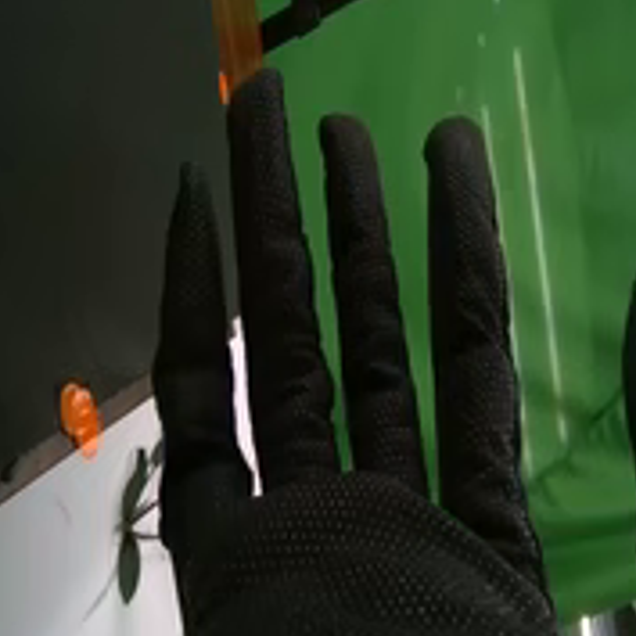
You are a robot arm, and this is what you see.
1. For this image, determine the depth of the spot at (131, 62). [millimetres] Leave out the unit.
257
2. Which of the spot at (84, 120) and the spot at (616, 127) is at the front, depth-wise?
spot at (84, 120)
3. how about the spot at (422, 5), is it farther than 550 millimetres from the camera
Yes
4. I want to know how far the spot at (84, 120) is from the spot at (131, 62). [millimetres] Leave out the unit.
51
